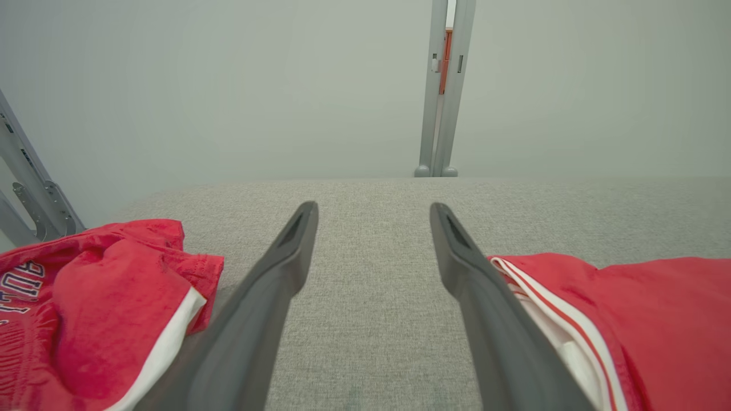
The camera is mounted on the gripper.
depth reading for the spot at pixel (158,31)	0.556 m
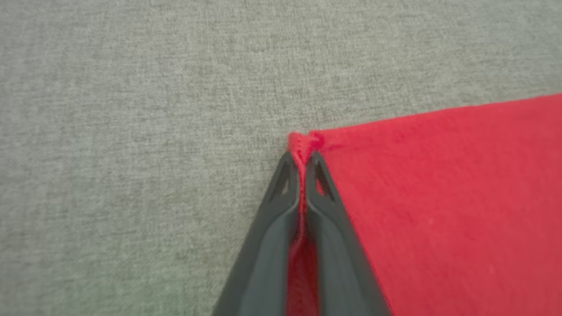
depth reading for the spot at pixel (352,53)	0.112 m
